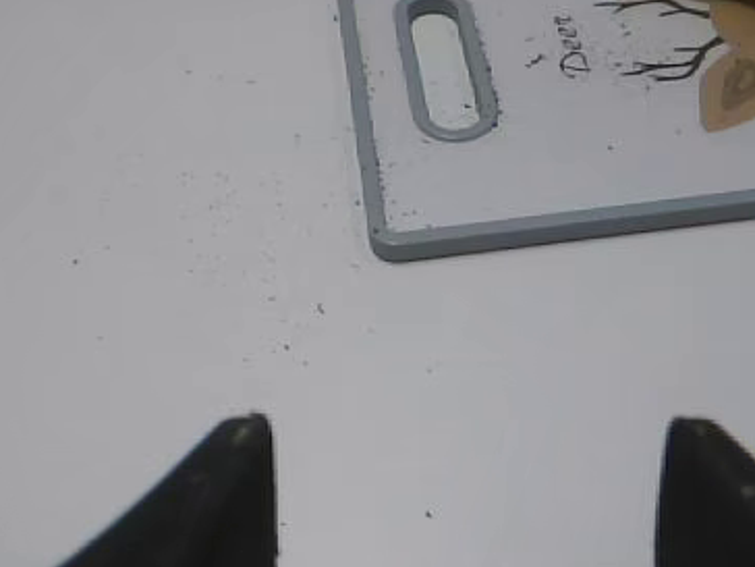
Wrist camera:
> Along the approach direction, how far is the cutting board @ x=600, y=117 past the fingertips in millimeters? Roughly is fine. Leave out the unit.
358
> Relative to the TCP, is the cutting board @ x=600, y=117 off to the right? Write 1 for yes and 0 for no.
1
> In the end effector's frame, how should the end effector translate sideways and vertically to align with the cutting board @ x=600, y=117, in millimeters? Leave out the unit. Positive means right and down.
[66, 46]
